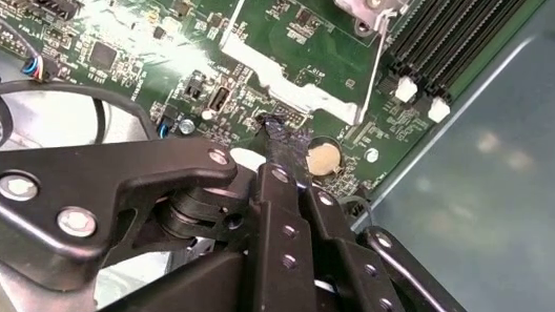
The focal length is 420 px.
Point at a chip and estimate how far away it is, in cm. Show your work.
Pixel: (103, 55)
Edge pixels: (91, 51), (114, 62)
Size in the image = √((114 - 91)² + (62 - 51)²) = 25 px
Real size ≈ 1.2 cm
Depth = focal length × real size / size in the image = 420 × 1.2 / 25 = 20.2 cm
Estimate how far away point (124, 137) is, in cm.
24.1
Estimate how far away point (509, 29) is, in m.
0.189
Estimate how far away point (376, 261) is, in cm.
10.1
